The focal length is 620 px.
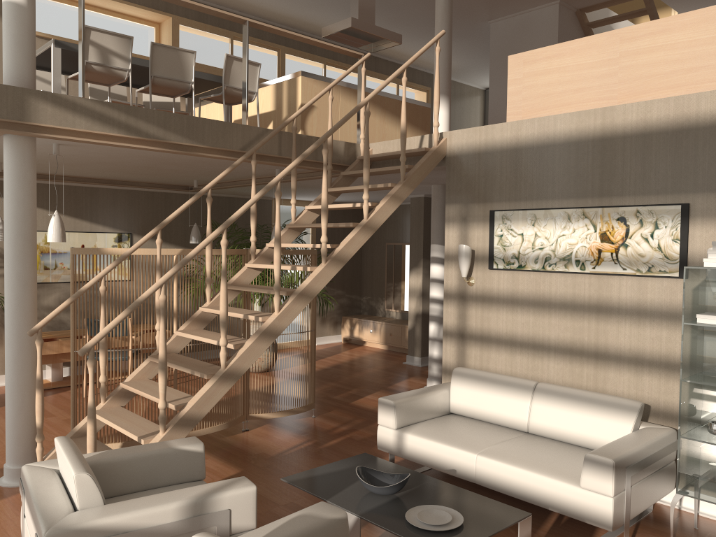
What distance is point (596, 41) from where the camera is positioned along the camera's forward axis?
4.66 metres

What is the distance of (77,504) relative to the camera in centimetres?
260

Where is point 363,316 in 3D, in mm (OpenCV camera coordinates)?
(90, 826, 10695)

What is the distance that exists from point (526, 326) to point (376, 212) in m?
1.49

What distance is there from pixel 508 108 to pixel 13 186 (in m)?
3.83

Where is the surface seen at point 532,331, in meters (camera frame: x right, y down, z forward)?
(1.37, 0.50, 4.87)

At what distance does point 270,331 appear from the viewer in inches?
167

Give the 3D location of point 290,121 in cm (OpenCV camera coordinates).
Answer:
(-59, -129, 545)

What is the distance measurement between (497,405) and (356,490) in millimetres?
1465

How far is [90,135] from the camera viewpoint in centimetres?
446

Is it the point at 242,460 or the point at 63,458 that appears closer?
the point at 63,458

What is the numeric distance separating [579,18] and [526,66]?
4678mm

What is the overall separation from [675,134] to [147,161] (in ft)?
15.2

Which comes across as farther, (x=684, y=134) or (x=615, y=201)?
(x=615, y=201)

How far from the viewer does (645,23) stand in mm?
4395

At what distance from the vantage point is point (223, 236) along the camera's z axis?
3.98 metres

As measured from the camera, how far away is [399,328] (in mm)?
9675

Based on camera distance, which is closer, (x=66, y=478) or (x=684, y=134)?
(x=66, y=478)

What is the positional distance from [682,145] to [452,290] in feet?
7.03

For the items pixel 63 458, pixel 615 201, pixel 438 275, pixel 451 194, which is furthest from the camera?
pixel 438 275

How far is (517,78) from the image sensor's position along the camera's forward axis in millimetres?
5150

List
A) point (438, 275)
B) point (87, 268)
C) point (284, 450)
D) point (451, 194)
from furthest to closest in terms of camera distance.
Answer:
point (87, 268)
point (438, 275)
point (451, 194)
point (284, 450)

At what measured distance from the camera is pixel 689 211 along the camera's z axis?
4.02 m
